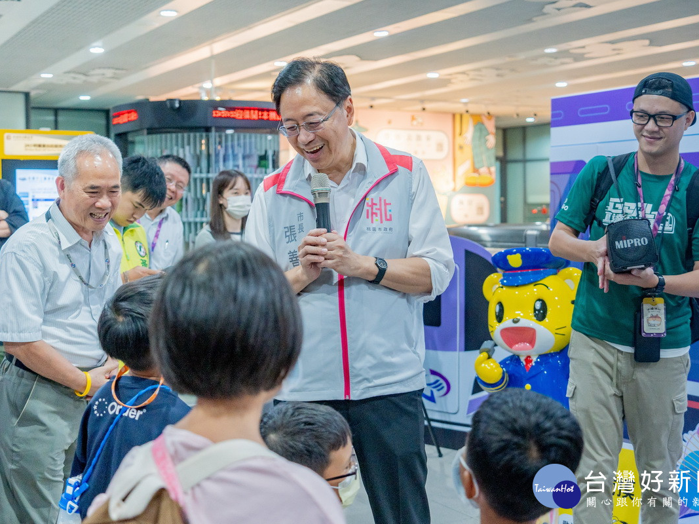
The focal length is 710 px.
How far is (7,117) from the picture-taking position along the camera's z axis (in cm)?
1302

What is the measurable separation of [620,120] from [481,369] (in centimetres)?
129

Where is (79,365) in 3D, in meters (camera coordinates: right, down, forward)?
(-0.82, 0.31, 2.14)

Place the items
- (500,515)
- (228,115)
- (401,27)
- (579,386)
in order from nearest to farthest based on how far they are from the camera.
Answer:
(500,515)
(579,386)
(228,115)
(401,27)

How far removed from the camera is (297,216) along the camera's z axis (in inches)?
78.4

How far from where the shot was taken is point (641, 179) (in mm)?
2510

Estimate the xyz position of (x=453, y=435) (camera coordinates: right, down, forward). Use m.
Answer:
(0.66, 1.11, 4.52)

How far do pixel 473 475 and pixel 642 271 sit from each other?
4.32ft

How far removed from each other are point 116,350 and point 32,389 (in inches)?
29.9

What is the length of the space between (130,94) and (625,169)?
13.1 meters

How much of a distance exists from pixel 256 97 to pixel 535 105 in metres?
6.39

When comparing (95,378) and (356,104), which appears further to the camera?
(356,104)

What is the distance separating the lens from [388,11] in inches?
316

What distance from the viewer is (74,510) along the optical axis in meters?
1.48

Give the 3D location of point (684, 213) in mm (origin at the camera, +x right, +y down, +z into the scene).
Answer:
(1141, -164, 2432)

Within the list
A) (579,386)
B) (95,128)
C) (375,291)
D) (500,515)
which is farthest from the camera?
(95,128)

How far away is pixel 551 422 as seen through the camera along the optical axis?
1236 mm

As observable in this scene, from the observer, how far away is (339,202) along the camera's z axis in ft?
6.52

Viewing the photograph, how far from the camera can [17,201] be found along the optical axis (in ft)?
16.3

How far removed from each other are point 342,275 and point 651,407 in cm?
128

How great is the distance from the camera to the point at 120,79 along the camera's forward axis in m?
12.4

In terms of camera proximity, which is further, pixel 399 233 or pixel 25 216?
pixel 25 216

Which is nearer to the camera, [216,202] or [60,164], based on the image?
[60,164]
